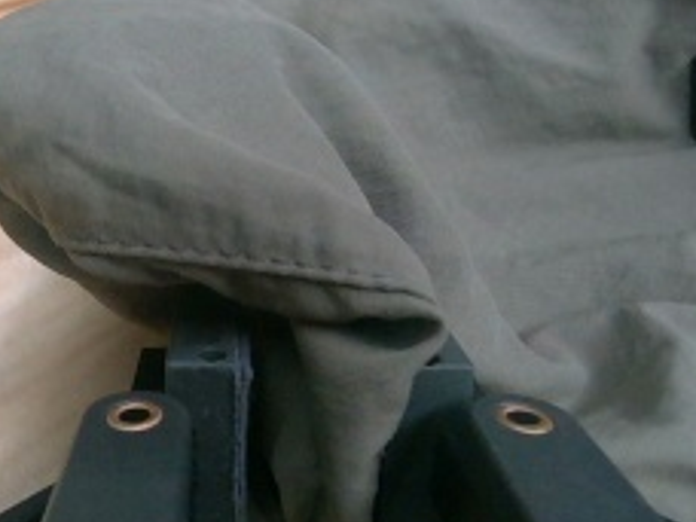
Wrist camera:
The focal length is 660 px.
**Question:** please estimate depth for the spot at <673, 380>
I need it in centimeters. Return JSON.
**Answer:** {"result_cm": 15.0}

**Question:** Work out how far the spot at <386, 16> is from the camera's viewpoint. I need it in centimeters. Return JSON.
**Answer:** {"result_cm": 15.9}

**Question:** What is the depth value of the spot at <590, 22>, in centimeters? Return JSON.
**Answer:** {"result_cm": 18.0}

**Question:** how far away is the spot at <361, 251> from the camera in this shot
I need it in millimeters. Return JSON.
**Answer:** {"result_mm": 81}

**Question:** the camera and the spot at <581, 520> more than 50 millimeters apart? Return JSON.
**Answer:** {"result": true}

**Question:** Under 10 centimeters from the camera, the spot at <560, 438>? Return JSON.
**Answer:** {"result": true}

